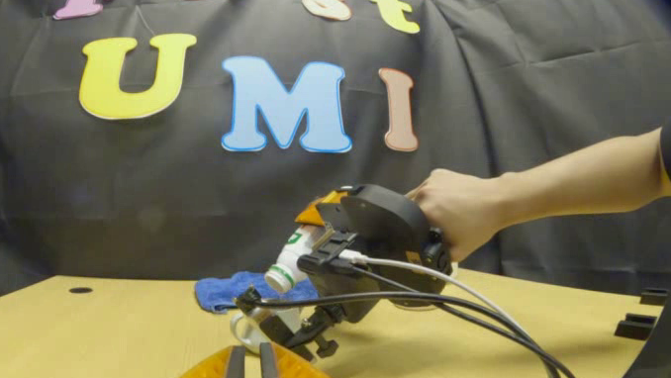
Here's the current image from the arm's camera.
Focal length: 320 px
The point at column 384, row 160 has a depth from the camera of 39.3 inches.
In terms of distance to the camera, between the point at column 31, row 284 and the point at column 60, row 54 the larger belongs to the point at column 60, row 54.
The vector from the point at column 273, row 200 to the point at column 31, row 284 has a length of 31.2 inches.
